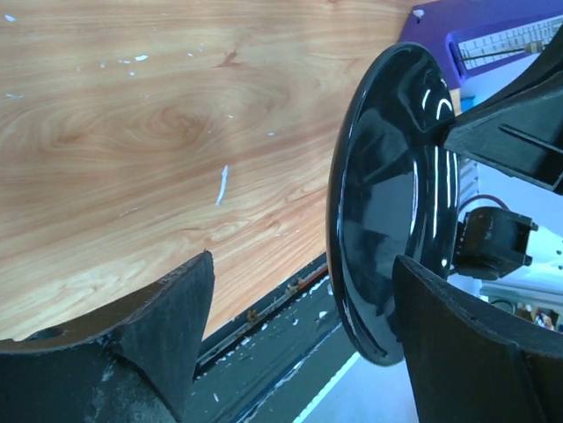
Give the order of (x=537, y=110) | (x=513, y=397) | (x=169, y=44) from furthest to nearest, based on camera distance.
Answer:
(x=169, y=44)
(x=537, y=110)
(x=513, y=397)

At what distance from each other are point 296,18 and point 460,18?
0.238m

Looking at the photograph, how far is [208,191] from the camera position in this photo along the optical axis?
300 millimetres

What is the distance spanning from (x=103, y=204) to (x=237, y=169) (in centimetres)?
10.9

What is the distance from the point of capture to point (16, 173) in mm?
213

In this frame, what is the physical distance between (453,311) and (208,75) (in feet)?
0.857

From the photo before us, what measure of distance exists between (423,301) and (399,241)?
0.098m

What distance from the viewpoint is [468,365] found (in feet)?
0.256

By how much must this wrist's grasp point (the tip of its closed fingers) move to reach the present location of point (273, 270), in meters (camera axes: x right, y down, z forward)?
(-0.016, 0.037, 0.208)

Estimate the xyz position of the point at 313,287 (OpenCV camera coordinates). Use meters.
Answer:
(0.034, 0.080, 0.401)

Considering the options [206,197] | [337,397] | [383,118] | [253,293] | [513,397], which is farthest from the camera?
[337,397]

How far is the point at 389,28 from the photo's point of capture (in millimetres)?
478

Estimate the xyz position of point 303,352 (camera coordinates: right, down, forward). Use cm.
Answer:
(2.4, 14.6, 39.4)

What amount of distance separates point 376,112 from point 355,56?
0.975 feet

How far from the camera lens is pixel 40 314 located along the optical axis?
224 mm

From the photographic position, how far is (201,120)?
0.958ft

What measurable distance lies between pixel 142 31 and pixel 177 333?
22.3 centimetres

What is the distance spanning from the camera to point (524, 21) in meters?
0.409

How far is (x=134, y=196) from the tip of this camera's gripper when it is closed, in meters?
0.156

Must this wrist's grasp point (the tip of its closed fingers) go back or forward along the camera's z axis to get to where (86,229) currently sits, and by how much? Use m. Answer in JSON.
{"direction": "forward", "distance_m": 0.091}

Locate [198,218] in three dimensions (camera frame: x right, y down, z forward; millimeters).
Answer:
(-63, 6, 296)

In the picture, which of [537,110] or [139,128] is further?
[139,128]

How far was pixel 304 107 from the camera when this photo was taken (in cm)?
37.4

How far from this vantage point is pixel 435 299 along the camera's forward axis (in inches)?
3.85

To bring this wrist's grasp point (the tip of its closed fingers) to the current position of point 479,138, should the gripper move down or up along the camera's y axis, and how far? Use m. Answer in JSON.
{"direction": "up", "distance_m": 0.062}

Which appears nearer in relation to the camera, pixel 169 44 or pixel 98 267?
pixel 98 267
